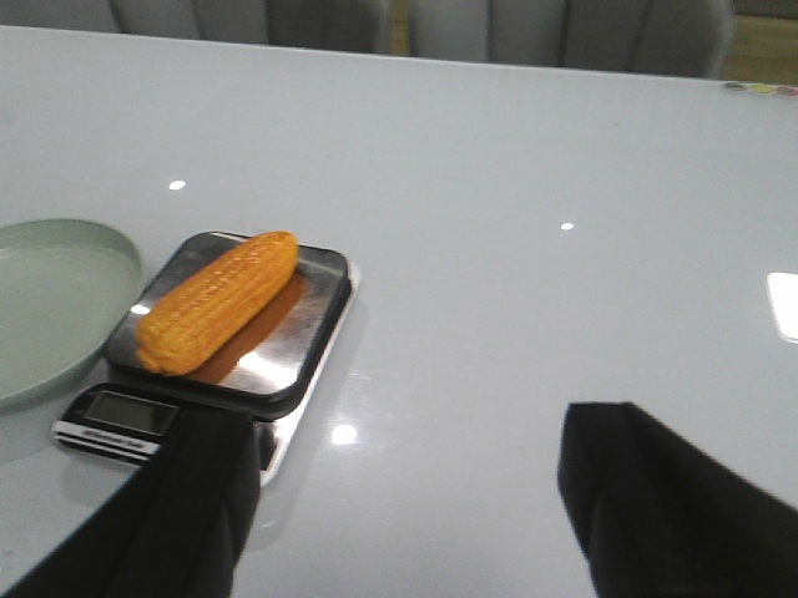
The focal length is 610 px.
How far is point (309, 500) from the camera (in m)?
0.366
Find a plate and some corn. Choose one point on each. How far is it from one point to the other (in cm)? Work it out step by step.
Plate: at (70, 273), depth ≈ 50.6 cm
Corn: at (195, 318), depth ≈ 37.2 cm
Offset across the image ≈ 14.8 cm
Depth offset = 50.6 - 37.2 = 13.4 cm
Distance = sqrt(offset across the image^2 + depth offset^2) = sqrt(14.8^2 + 13.4^2) = 20.0 cm
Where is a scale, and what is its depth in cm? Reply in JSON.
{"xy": [262, 376], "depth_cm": 38.6}
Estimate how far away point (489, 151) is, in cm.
64.4
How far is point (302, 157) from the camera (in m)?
0.647
